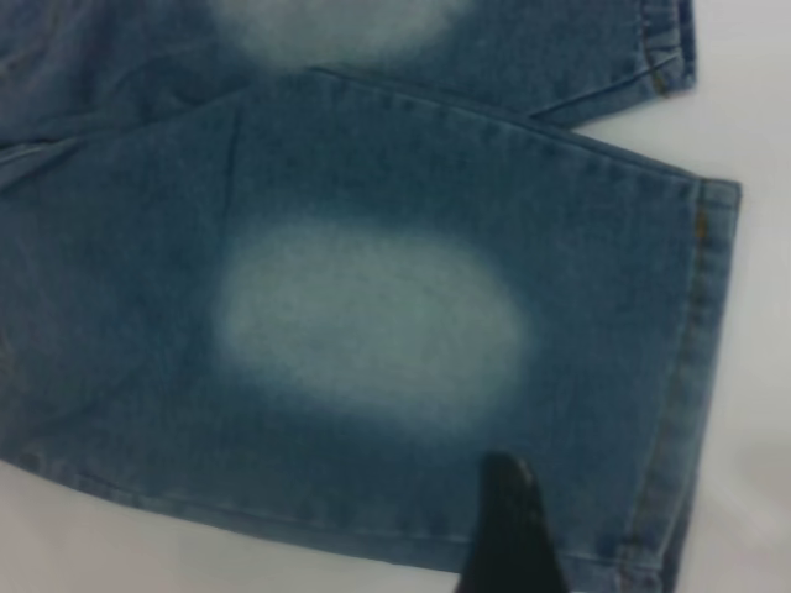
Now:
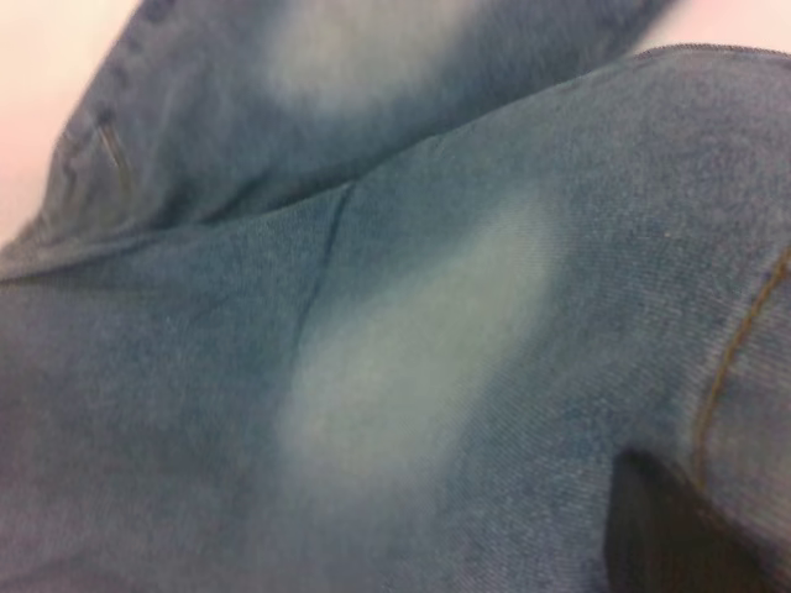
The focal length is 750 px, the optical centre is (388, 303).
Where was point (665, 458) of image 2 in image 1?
moved
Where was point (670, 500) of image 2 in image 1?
on the gripper
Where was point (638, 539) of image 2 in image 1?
on the gripper
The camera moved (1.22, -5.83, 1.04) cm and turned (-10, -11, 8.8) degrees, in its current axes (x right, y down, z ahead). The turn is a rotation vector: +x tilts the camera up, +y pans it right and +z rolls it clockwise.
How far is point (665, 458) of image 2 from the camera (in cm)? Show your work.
Same point in image 1: it moved, so can't triangulate
Depth ≈ 11.3 cm
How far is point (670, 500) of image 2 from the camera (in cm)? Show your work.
Same point in image 1: it moves with the camera, so can't triangulate
Depth ≈ 10.4 cm
